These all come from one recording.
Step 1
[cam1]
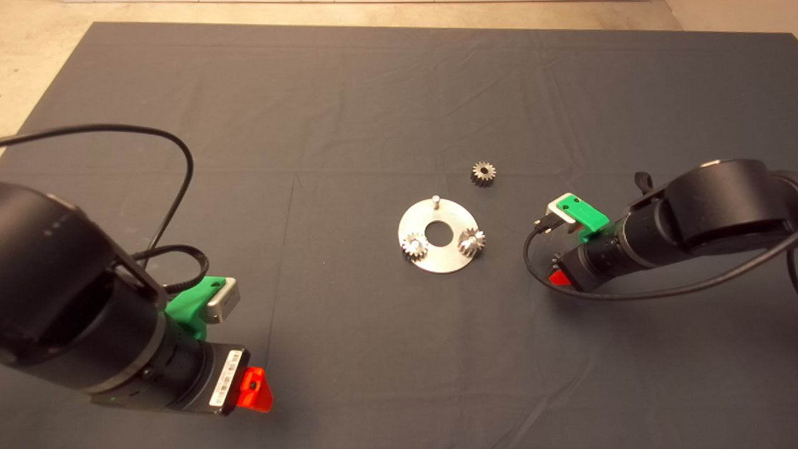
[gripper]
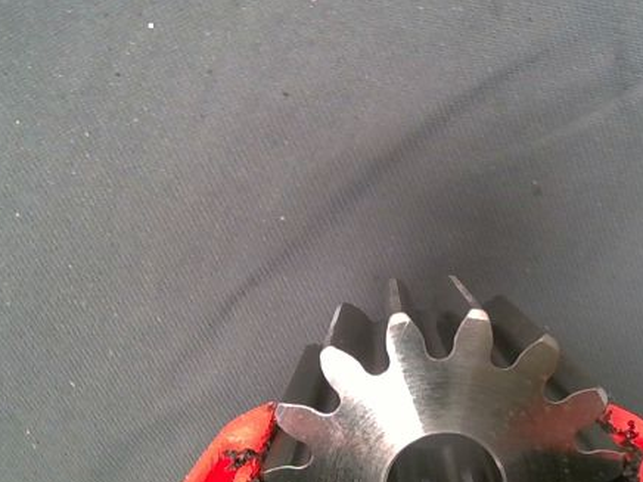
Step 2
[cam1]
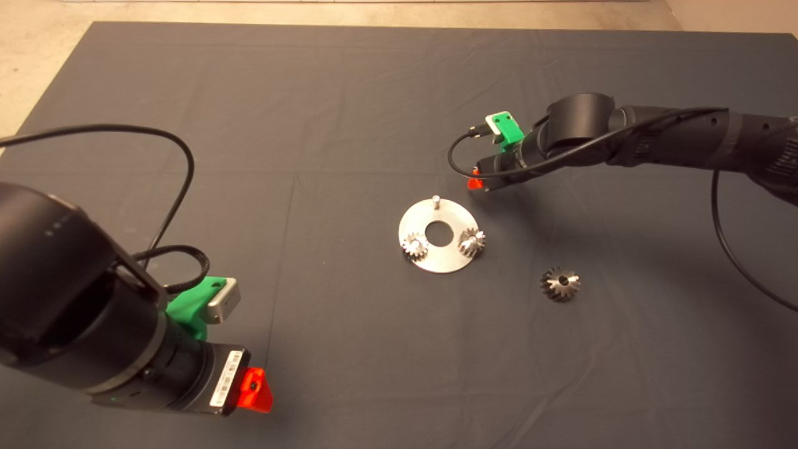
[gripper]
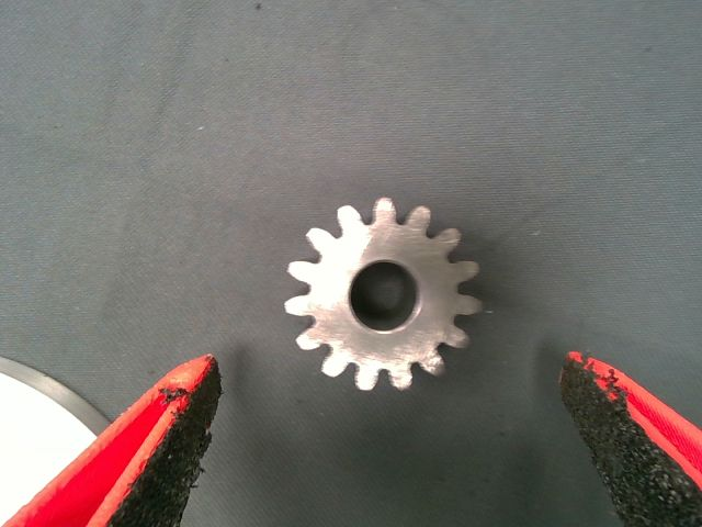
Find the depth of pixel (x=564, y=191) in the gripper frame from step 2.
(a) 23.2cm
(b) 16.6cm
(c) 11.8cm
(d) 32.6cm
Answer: (c)
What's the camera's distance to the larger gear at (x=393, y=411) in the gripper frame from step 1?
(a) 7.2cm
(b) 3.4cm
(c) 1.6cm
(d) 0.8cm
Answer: (a)
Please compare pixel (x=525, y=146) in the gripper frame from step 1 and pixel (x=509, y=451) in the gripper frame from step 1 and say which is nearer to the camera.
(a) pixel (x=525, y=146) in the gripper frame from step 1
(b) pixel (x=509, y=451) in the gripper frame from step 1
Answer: (b)
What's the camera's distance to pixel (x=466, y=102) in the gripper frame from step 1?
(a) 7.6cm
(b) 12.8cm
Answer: (b)
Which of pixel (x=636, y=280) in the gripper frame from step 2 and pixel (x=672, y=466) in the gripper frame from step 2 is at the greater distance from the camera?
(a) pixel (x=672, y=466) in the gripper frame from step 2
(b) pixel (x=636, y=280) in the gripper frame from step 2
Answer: (b)
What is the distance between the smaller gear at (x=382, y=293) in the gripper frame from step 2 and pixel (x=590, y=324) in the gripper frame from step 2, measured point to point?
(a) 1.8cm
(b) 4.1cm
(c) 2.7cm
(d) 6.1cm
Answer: (d)
